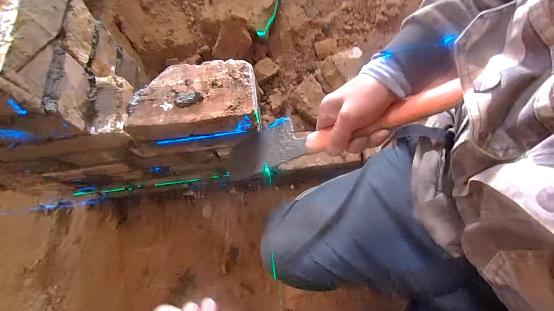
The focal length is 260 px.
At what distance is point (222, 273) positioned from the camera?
71.1 cm

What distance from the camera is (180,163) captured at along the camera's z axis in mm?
559

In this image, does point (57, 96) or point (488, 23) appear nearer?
point (488, 23)

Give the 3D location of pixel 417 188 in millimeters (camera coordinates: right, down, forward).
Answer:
(209, 50, 393)

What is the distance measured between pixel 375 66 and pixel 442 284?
29.2cm

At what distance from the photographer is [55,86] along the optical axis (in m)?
0.354

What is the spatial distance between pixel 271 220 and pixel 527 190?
0.421 metres

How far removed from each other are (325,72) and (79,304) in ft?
3.111

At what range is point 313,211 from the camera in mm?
494

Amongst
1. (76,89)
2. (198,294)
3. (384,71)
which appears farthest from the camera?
(198,294)

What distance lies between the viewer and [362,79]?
0.310m

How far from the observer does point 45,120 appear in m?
0.346

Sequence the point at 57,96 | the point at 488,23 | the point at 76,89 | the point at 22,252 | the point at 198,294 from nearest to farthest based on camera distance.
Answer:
the point at 488,23, the point at 57,96, the point at 76,89, the point at 198,294, the point at 22,252

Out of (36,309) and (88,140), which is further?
(36,309)

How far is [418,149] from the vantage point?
436 millimetres

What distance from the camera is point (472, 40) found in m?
0.208

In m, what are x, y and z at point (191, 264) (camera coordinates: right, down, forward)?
(-0.235, 0.300, 0.726)

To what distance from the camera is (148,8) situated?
35.90 inches

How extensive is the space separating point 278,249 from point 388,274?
0.195m

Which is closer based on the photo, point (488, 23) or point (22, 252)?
point (488, 23)

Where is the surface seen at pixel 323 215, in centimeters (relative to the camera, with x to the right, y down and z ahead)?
(8.4, 10.9, 48.1)

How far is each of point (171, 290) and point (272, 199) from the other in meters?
0.361

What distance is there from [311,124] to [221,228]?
1.367ft
